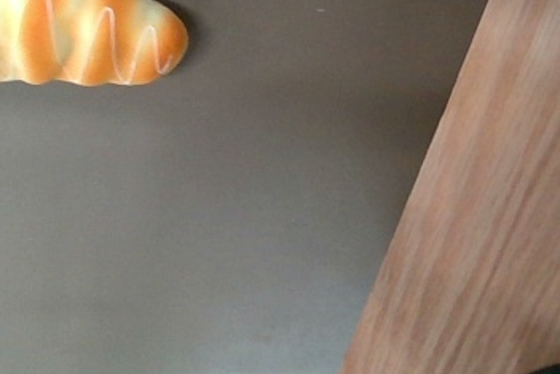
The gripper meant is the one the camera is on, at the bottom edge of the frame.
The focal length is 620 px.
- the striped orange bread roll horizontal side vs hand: left
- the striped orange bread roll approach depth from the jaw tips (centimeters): 11
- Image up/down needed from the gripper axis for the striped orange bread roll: up
